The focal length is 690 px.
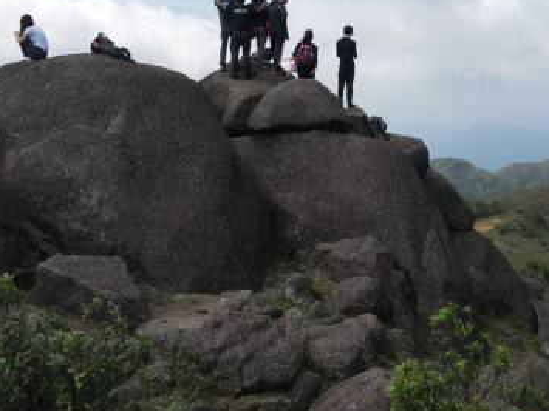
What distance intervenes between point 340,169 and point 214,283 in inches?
260

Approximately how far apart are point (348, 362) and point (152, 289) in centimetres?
562

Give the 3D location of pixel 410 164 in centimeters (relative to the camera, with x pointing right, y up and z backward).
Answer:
(525, 158, -2616)

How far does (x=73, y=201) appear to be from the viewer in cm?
1920

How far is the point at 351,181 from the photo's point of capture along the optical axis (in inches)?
917

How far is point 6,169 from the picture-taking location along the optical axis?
19876mm

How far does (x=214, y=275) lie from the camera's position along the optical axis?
64.4ft

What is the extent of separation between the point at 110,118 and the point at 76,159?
5.75 feet

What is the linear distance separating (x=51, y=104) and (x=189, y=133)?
399cm

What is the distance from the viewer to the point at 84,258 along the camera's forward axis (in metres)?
17.0

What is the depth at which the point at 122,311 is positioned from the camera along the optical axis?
1609cm

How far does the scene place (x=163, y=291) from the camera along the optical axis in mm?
18720

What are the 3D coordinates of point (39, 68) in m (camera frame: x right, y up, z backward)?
(-7.18, 4.25, -22.41)

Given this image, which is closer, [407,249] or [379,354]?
[379,354]

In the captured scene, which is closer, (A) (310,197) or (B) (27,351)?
(B) (27,351)

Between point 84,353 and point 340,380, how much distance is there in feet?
20.8

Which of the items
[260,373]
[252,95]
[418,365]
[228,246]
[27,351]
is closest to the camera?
[27,351]

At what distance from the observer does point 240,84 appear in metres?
27.1

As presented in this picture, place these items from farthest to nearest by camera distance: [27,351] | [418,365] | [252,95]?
1. [252,95]
2. [418,365]
3. [27,351]

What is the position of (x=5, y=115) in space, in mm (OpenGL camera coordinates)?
(-7781, 2673, -21423)

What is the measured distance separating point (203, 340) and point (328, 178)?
10.00 metres

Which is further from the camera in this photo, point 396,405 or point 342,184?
point 342,184

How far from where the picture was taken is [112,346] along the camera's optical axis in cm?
1064
